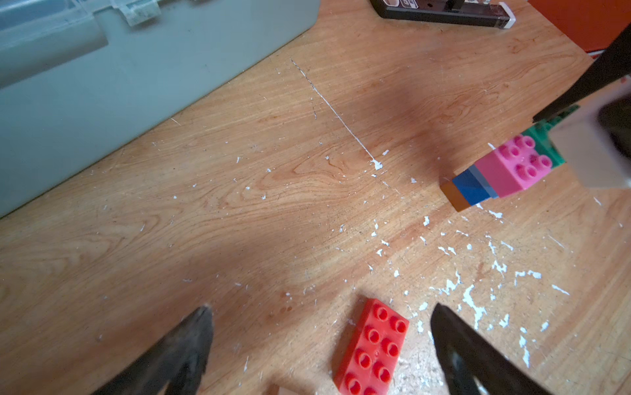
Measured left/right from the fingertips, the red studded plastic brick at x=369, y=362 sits 36 mm to the right.
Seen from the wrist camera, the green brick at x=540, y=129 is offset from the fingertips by 176 mm to the right.
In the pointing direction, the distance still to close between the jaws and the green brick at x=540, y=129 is 115 mm.
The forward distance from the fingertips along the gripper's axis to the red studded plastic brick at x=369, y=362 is 28 mm.
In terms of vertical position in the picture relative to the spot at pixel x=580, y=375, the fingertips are further up.
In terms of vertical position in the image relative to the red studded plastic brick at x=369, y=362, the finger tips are further up.
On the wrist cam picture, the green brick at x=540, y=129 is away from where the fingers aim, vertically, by 49 mm up.
